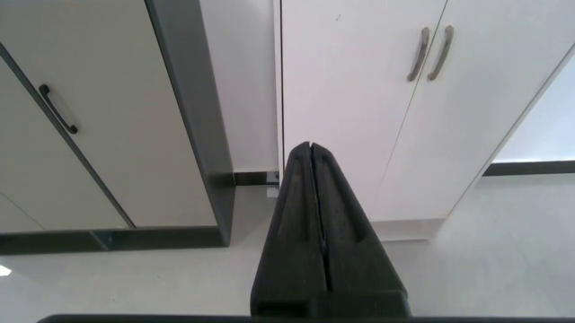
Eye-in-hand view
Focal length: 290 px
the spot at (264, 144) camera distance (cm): 101
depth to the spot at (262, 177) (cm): 112
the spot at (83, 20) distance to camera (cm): 42
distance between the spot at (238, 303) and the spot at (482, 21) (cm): 87
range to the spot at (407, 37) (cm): 46
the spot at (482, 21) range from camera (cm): 45
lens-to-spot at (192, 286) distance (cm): 90
